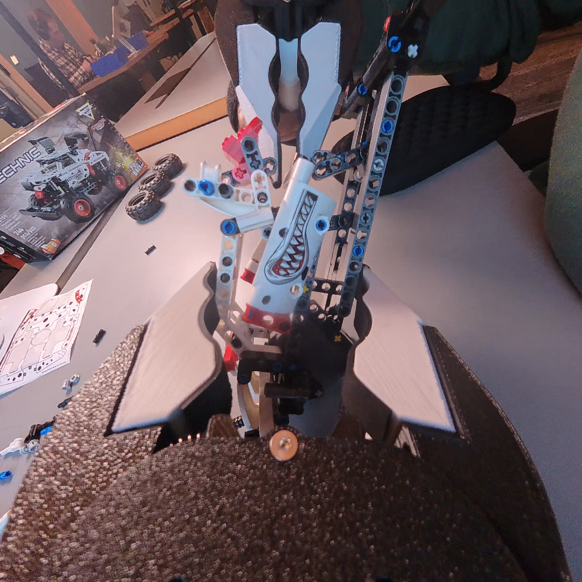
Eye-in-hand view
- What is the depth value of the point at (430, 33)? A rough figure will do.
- Roughly 24 cm.
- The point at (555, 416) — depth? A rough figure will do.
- 13 cm.
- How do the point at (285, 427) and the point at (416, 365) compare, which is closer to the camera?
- The point at (416, 365).
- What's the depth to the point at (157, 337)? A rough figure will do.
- Depth: 8 cm.
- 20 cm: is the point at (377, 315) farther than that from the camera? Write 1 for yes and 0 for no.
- 0
